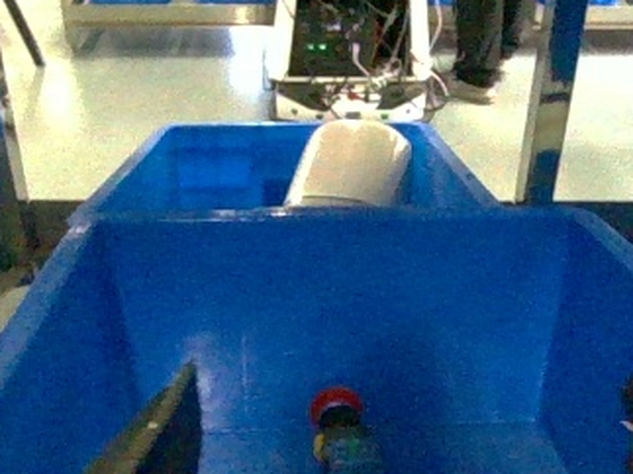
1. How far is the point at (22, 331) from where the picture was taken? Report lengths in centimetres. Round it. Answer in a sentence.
The distance from the camera to the point at (22, 331) is 39 centimetres.
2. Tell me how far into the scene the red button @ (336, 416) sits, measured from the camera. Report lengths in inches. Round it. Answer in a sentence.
The z-distance from the camera to the red button @ (336, 416) is 23 inches.
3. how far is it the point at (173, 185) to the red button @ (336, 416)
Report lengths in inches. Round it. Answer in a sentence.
The red button @ (336, 416) lies at a distance from the point at (173, 185) of about 18 inches.
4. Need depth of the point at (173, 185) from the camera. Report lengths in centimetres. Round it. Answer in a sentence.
The range from the camera to the point at (173, 185) is 95 centimetres.
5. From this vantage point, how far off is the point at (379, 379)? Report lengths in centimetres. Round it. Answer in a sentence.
Along the camera's viewing axis, the point at (379, 379) is 58 centimetres out.
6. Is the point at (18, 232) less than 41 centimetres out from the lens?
no
